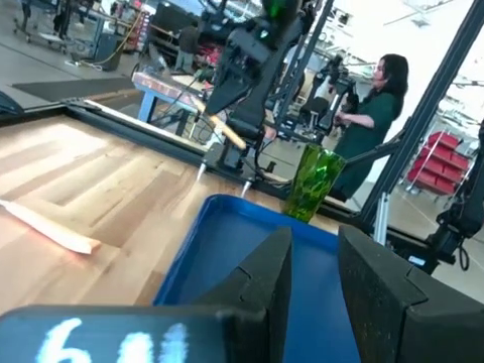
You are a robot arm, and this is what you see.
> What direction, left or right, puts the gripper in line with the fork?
left
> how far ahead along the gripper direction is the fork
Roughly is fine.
8 inches
